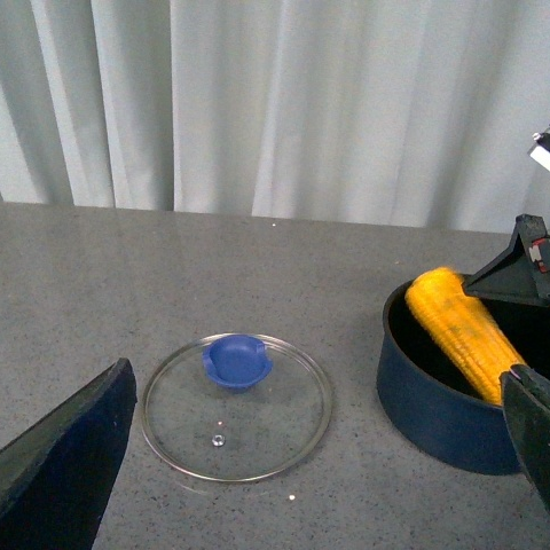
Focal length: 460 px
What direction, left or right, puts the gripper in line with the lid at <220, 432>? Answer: left
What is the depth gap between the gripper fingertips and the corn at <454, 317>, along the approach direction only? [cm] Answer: 23.2 cm
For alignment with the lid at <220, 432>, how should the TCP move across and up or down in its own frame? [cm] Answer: left: 5.1 cm; down: 22.9 cm
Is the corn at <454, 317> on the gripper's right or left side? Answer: right
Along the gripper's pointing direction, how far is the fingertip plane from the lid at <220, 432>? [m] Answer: 0.189 m
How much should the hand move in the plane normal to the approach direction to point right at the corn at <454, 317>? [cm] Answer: right: 14.1 cm; down: 14.4 cm
